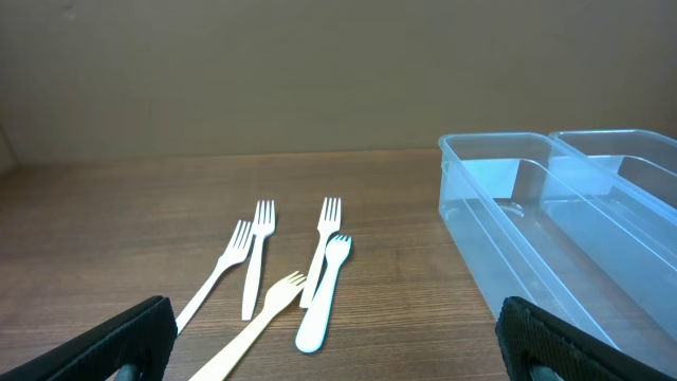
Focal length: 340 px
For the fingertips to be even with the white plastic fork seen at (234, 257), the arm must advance 23.5 centimetres.
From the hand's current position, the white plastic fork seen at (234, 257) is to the left.
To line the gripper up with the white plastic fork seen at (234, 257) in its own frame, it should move 11.5 centimetres to the left and 15.8 centimetres down.
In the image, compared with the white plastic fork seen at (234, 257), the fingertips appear lower.
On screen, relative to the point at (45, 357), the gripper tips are higher.
